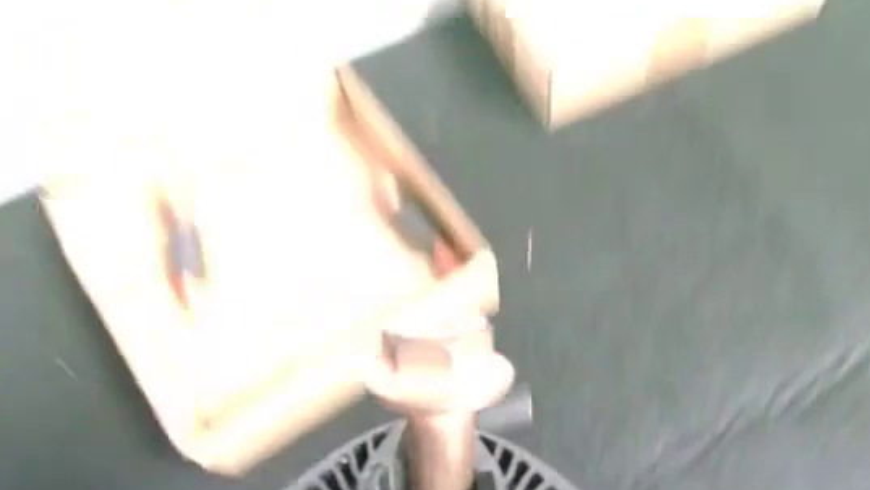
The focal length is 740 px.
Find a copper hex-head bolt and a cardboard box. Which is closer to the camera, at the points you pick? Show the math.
Copper hex-head bolt: at (438, 372), depth ≈ 11.3 cm
Cardboard box: at (313, 265), depth ≈ 40.8 cm
Compare the depths: 11.3 < 40.8
Answer: copper hex-head bolt
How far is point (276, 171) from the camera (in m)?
0.43
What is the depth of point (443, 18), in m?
0.46
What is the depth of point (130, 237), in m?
0.41
